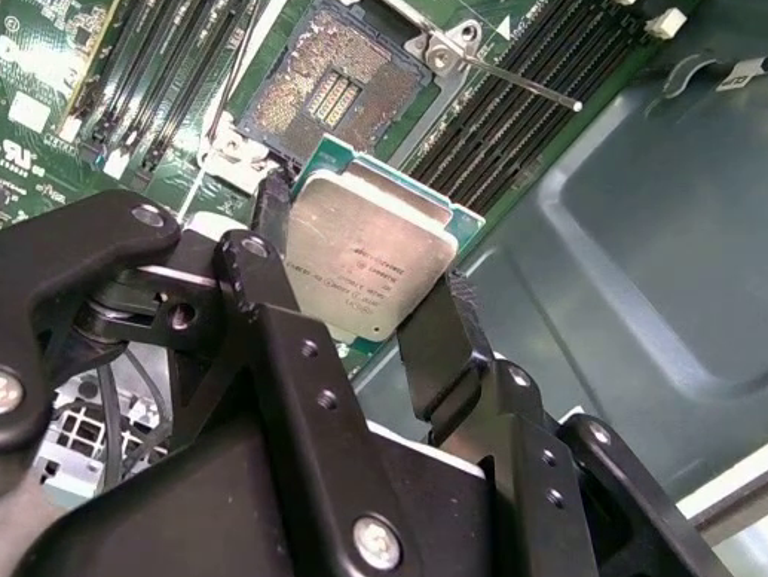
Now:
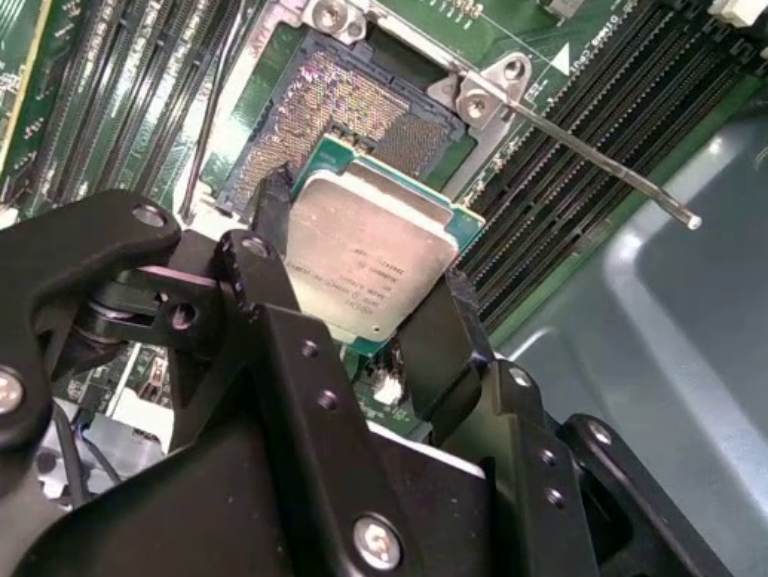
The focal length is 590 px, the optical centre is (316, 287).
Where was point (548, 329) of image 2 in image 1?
[495, 249]
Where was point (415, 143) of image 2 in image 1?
[394, 87]
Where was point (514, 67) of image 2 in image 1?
[469, 32]
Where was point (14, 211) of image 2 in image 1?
[78, 122]
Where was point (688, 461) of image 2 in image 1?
[588, 314]
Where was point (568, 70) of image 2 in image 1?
[509, 36]
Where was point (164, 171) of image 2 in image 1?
[196, 102]
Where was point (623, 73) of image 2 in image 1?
[549, 40]
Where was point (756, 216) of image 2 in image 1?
[643, 148]
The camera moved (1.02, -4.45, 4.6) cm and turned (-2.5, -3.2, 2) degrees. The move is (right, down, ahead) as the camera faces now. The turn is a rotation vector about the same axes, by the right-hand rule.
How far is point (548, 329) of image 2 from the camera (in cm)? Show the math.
In image 1: (495, 249)
Lens distortion: small
Without the rotation = (495, 249) rotated by (2.5, 3.2, -2) degrees = (531, 215)
Parallax in y = 215 - 329 = -114 px
Pixels from centre = 215 - 287 = -72 px
Depth = (focal length × move down - pixels from centre × move ahead) / parallax = (590 × (-4.45) - (-72) × 4.6) / (-114) = (-2625.5 - (-331.2)) / (-114) = -2294.3 / (-114) = 20.1 cm
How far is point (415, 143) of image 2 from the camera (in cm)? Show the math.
In image 1: (394, 87)
Lens distortion: small
Without the rotation = (394, 87) rotated by (2.5, 3.2, -2) degrees = (422, 53)
Parallax in y = 53 - 143 = -90 px
Pixels from centre = 53 - 287 = -234 px
Depth = (focal length × move down - pixels from centre × move ahead) / parallax = (590 × (-4.45) - (-234) × 4.6) / (-90) = (-2625.5 - (-1076.4)) / (-90) = -1549.1 / (-90) = 17.2 cm
